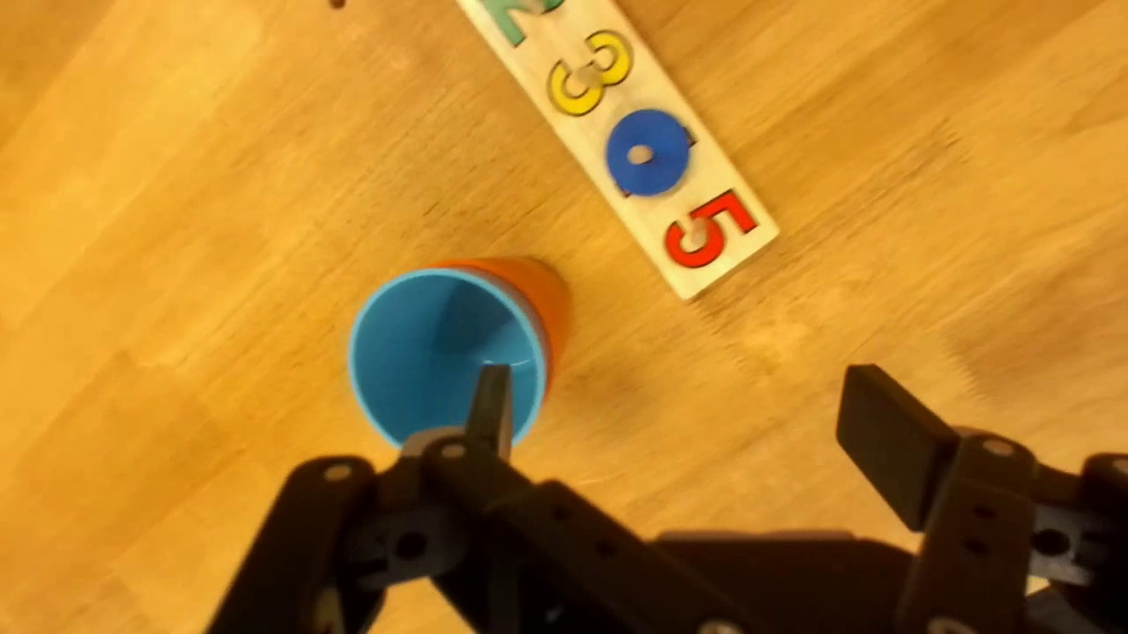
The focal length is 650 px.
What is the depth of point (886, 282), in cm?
30.1
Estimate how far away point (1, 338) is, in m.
0.417
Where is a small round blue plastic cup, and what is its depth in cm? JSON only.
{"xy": [448, 322], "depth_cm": 33.6}
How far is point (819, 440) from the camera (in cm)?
32.6
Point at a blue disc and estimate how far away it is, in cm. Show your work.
Pixel: (648, 129)
Endpoints: (648, 109), (648, 195)
Apparent size = 195 - 109 = 86 px
True size ~ 3.8 cm
Depth = focal length * true size / apparent size = 650 * 3.8 / 86 = 28.7 cm
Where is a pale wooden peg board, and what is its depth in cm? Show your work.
Pixel: (558, 29)
Endpoints: (572, 152), (669, 79)
Apparent size = sqrt((669 - 572)**2 + (152 - 79)**2) = 121 px
True size ~ 5.4 cm
Depth = focal length * true size / apparent size = 650 * 5.4 / 121 = 29.0 cm
